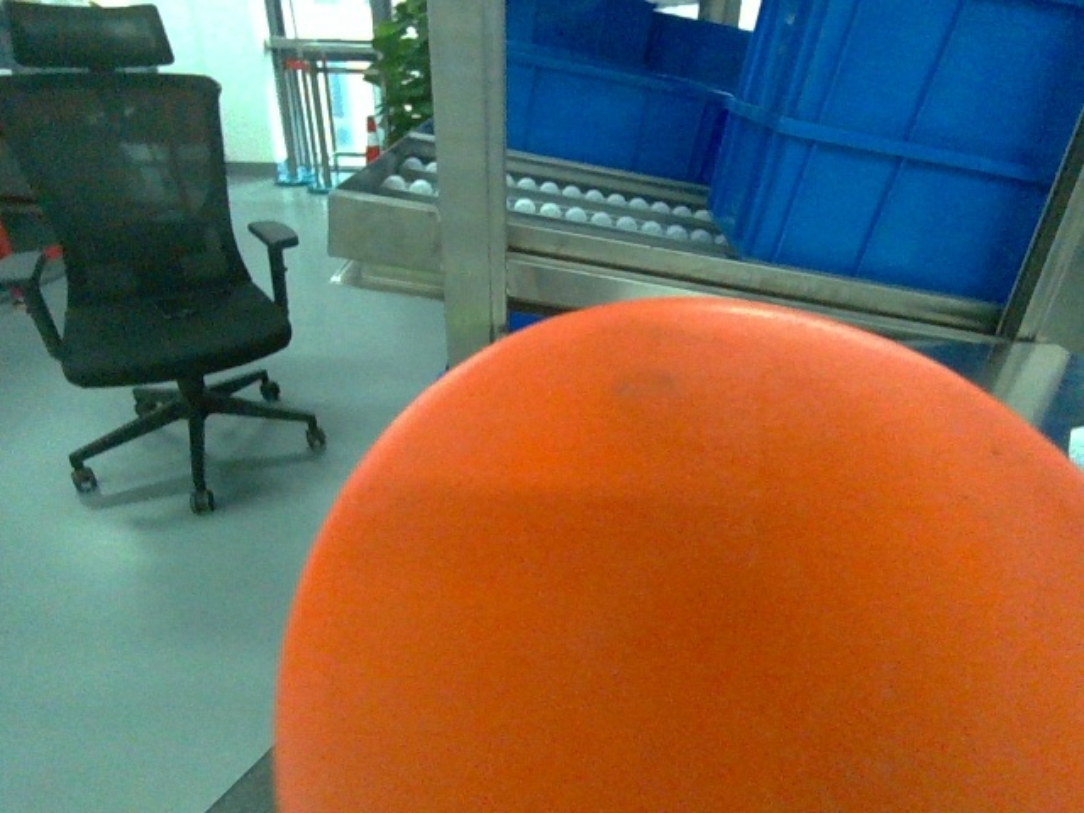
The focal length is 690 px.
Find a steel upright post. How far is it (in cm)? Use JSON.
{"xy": [470, 170], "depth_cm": 65.1}
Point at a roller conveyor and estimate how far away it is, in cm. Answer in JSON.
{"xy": [576, 204], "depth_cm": 103.0}
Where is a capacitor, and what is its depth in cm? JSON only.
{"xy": [695, 568], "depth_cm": 6.5}
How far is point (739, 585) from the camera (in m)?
0.06
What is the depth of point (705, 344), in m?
0.08
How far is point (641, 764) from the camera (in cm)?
5.9
